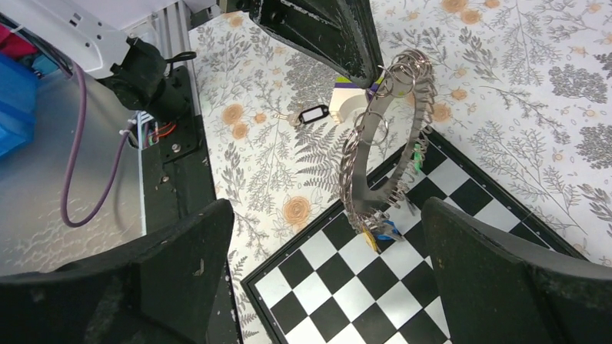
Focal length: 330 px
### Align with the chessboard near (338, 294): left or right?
Right.

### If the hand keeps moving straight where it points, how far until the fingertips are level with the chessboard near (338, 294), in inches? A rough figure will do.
About 2 in.

